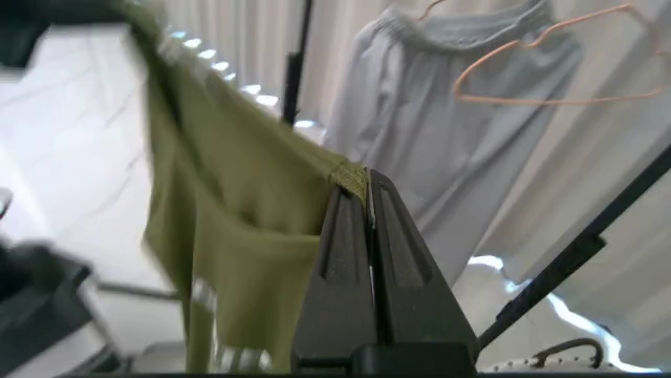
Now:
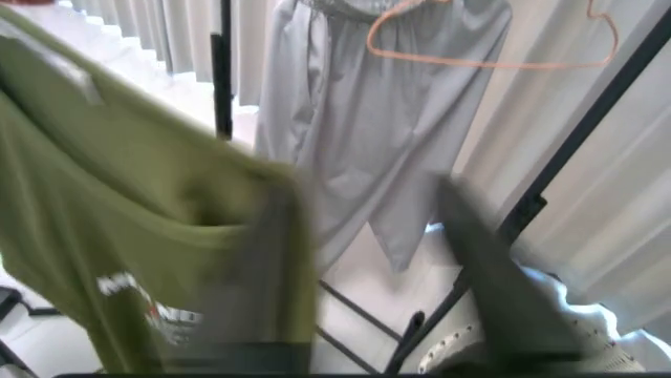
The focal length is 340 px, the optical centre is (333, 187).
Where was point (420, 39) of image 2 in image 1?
[488, 74]
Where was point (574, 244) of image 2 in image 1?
[633, 297]
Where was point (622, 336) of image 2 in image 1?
out of view
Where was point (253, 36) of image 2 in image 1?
[318, 57]
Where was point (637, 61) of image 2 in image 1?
out of view
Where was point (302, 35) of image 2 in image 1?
[378, 61]
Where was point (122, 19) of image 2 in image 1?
[202, 34]
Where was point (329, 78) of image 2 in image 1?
[397, 102]
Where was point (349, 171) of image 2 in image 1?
[403, 191]
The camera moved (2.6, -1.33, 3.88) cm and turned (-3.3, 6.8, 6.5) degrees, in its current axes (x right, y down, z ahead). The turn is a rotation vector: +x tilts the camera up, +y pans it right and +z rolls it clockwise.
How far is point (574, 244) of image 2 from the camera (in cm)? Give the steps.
Same point in image 1: (633, 297)
Lens distortion: small
Without the rotation = (633, 297) rotated by (3.3, -6.8, -6.5) degrees = (573, 238)
Parallax in y = 238 - 244 = -6 px, too small to triangulate
Estimated depth ≈ 121.8 cm
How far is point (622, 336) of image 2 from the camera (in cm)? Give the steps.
Same point in image 1: out of view, so can't triangulate
Estimated depth ≈ 121.3 cm
